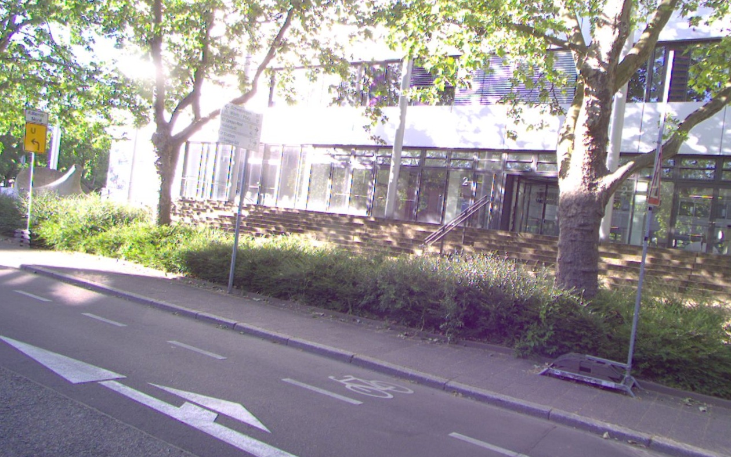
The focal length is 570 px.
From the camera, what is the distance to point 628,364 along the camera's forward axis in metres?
7.45

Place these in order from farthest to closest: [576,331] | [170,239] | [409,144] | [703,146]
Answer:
1. [409,144]
2. [703,146]
3. [170,239]
4. [576,331]

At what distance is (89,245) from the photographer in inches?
580

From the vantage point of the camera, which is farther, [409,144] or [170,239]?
[409,144]

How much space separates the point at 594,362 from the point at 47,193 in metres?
17.4

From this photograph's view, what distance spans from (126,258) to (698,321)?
1203 centimetres

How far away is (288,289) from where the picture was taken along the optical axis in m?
11.0

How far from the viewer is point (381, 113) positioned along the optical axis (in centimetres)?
1310

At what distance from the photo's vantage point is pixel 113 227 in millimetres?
15004

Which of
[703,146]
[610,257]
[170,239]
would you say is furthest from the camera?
[703,146]

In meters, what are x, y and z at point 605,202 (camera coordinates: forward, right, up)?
(8.42, 3.63, 0.38)

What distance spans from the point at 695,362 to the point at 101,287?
32.5ft

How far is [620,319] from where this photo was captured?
27.1 feet

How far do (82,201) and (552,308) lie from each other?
560 inches

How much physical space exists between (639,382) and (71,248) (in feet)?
45.2

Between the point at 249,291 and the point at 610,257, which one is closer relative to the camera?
the point at 249,291

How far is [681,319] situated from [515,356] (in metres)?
2.46

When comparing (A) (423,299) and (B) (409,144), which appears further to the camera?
(B) (409,144)

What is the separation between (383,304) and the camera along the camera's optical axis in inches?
366

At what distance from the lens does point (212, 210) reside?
24.4 meters

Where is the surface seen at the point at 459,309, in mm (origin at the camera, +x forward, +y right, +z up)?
(8731, 1465, -1202)

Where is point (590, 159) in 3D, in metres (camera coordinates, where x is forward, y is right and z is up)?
(8.45, 3.40, 0.99)

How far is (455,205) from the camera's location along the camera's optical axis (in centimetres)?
2433
